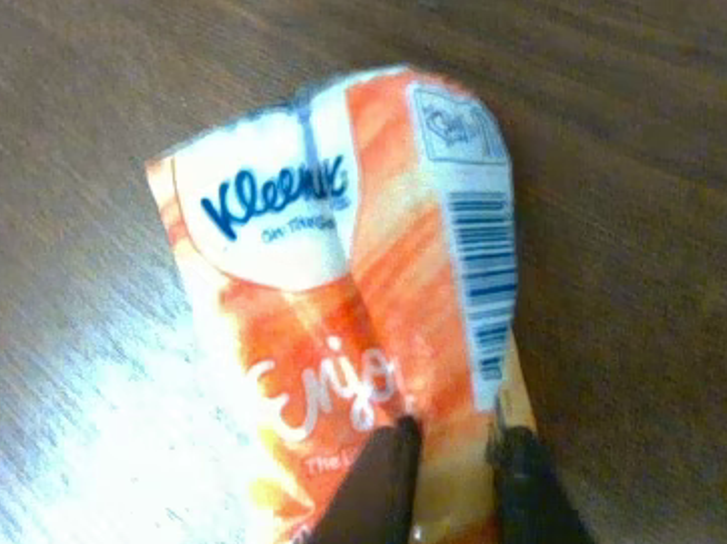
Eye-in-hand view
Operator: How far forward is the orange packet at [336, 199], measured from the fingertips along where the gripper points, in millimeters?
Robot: 17
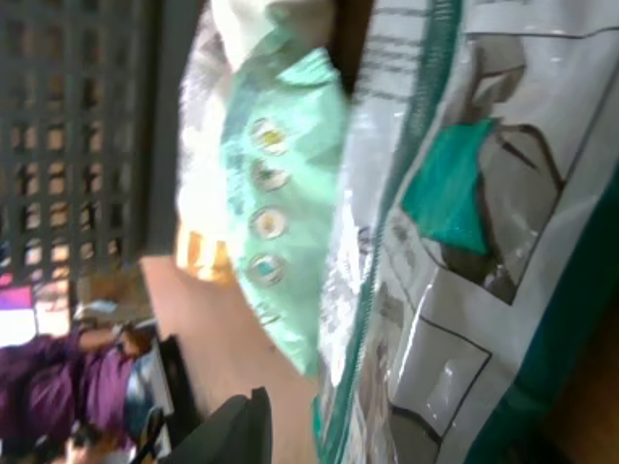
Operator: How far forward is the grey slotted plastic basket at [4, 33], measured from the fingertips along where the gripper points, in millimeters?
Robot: 308
